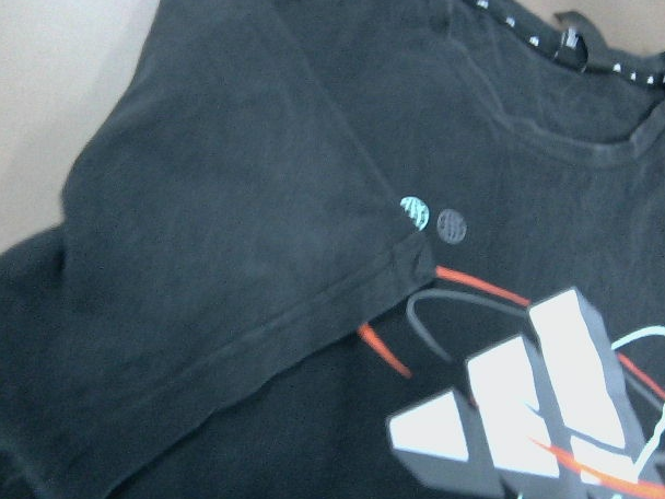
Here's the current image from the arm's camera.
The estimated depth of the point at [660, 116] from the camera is 36.3 cm.
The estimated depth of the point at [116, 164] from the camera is 21.6 cm.
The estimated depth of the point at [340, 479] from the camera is 22.5 cm.
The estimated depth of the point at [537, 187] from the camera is 32.0 cm.
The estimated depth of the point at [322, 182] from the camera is 24.9 cm.
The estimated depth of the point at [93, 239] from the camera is 20.4 cm.
